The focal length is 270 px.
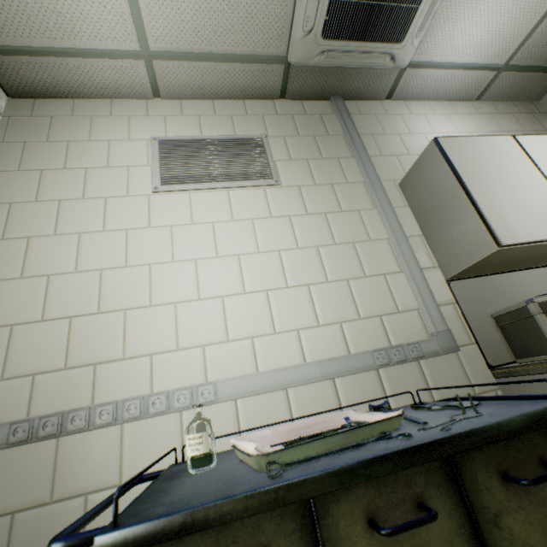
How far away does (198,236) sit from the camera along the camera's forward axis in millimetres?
1653

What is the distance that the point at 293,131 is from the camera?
2.18 m

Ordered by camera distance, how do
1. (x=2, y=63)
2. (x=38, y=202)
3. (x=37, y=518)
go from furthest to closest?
1. (x=2, y=63)
2. (x=38, y=202)
3. (x=37, y=518)

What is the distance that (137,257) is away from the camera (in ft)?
5.06

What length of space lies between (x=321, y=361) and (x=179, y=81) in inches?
86.6

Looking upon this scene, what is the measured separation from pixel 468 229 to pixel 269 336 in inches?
50.0

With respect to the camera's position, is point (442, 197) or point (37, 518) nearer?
point (37, 518)

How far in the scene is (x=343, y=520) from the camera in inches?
21.5

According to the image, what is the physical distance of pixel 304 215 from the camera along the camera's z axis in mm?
1827

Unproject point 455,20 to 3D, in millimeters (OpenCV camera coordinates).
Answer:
(1353, -1881, 2037)

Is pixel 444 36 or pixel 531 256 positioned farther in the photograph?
pixel 444 36

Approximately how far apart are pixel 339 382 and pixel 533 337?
0.95m

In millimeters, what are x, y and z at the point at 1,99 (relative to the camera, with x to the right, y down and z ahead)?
(-1853, -1184, 1861)

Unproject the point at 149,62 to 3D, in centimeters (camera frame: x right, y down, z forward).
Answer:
(-87, -147, 191)

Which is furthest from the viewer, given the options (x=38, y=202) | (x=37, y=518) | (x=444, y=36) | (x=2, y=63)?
(x=444, y=36)

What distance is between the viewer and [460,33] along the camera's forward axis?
6.97 feet

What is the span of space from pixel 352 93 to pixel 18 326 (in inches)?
113

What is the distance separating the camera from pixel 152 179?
1.77 m

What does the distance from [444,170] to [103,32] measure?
227 centimetres

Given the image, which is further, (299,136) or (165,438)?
(299,136)

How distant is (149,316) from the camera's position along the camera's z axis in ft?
4.63

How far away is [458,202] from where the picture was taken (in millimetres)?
1590

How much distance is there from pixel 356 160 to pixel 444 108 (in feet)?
4.28
